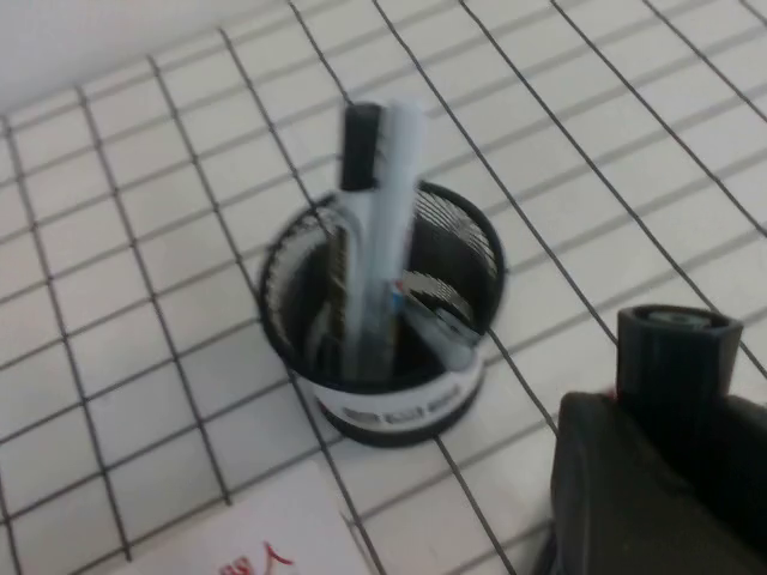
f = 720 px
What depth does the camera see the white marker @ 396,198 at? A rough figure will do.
0.27 meters

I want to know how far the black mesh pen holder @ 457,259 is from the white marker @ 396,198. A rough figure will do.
0.05 meters

